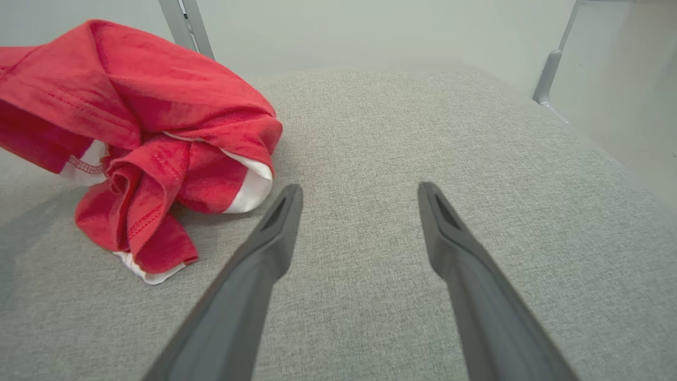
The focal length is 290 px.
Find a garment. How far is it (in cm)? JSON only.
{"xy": [120, 105], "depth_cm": 15.9}
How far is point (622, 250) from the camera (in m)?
0.191
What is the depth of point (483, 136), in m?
0.283
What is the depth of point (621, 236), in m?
0.199
